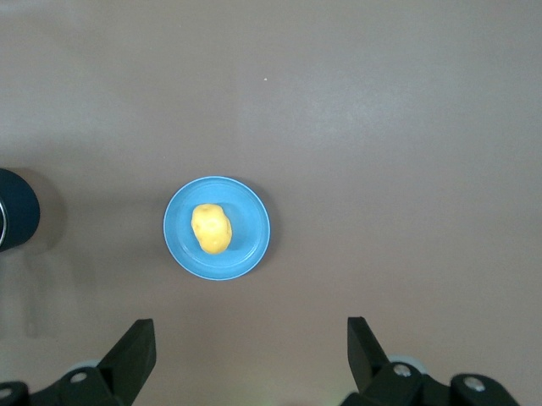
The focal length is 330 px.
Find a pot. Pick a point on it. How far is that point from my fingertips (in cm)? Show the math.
Where the fingertips would meet: pixel (251, 323), depth ≈ 16.4 cm
Pot: pixel (17, 222), depth ≈ 57.4 cm
Ahead = object depth − fingertip depth = 57.4 − 16.4 = 41.0 cm
Right of the fingertips ≈ -44.2 cm
Down from the fingertips ≈ -2.8 cm
Total distance = √(ahead² + right² + down²) = √(41.0² + (-44.2)² + (-2.8)²) = 60.4 cm
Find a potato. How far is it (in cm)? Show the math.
Pixel: (212, 228)
Edges: (201, 205), (223, 251)
Size in pixels = √((223 − 201)² + (251 − 205)²) = 51 px
True size ≈ 9.1 cm
Depth = focal length × true size ÷ size in pixels = 330 × 9.1 ÷ 51 = 58.9 cm
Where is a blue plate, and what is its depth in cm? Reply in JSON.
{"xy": [251, 249], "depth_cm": 61.8}
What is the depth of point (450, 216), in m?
0.601
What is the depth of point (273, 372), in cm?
67.2
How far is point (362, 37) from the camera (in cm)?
55.3
